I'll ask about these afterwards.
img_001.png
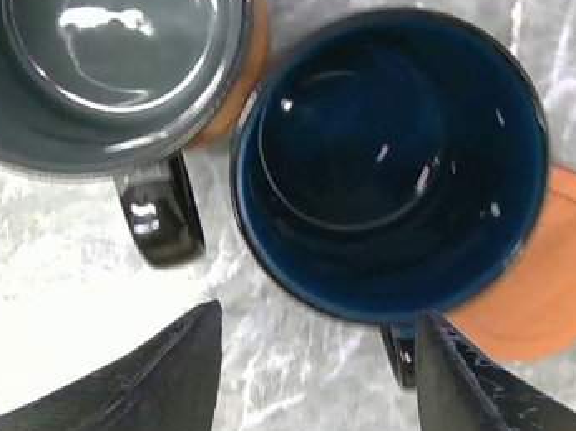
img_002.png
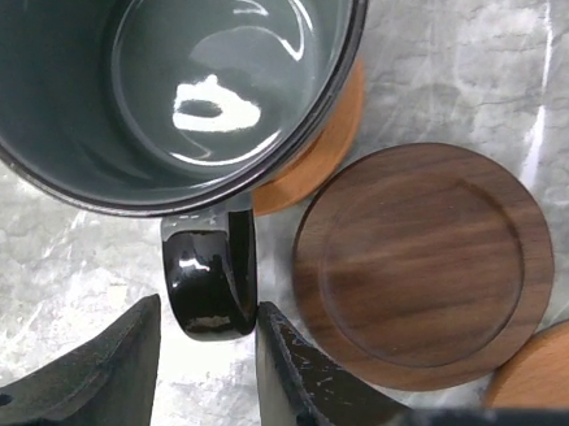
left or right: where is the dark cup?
left
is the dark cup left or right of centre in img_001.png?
right
